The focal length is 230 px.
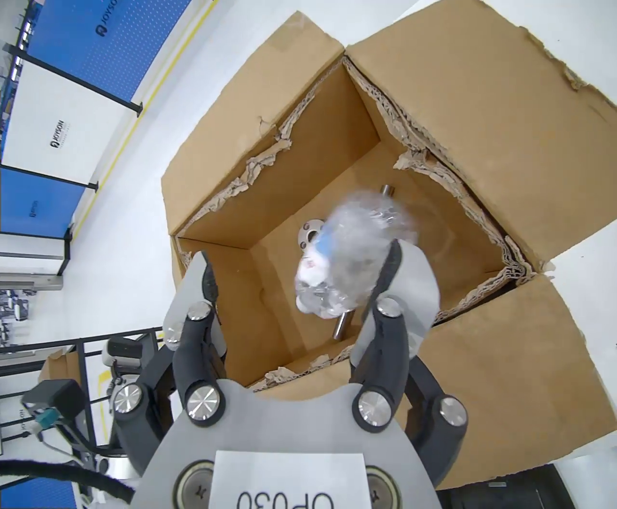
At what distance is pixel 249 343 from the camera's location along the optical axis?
320mm

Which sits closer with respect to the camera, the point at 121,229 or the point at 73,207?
the point at 121,229

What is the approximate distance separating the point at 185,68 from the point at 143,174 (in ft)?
3.53

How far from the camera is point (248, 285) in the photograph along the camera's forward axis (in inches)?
15.14

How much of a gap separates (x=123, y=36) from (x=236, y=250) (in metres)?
2.85

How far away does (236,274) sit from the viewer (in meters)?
0.38

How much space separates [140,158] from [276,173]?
2.72 m

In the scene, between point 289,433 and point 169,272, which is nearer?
point 289,433

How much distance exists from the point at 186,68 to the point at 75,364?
2421 mm

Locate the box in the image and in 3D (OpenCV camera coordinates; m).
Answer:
(458, 111), at (0.118, -0.095, 0.155)

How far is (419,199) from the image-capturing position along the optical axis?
0.30 metres

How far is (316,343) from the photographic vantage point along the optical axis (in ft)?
1.15

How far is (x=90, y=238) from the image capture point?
2.90 metres

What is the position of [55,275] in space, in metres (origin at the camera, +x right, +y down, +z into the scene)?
(-3.748, 0.537, 3.381)

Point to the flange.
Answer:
[308,230]

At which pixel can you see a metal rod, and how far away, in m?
[340,328], 0.327 m

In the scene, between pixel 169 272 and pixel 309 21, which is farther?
pixel 169 272

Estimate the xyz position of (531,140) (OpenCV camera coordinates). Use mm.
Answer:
(156, -67, 134)

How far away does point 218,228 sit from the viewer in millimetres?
347

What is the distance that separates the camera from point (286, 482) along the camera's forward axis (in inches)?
1.65

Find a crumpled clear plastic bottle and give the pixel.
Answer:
(346, 256)
